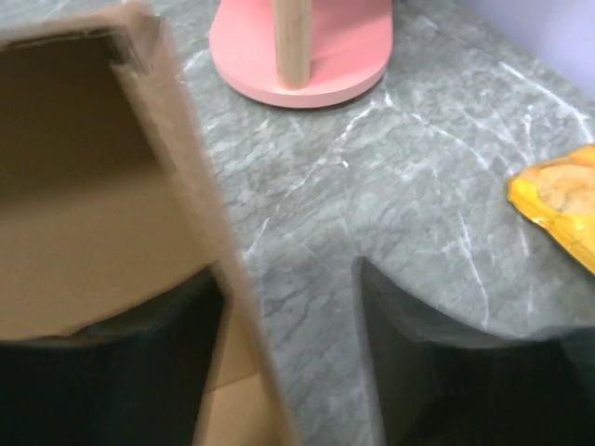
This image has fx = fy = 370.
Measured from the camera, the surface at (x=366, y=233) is 27.8 centimetres away.
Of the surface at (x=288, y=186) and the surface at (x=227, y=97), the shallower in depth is the surface at (x=288, y=186).
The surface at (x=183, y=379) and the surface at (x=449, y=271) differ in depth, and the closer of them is the surface at (x=183, y=379).
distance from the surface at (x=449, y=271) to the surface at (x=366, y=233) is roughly 6.5 centimetres
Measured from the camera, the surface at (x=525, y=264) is 26.7 centimetres away.
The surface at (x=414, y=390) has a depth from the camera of 6.8 centimetres.
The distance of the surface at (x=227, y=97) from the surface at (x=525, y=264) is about 29.3 centimetres.
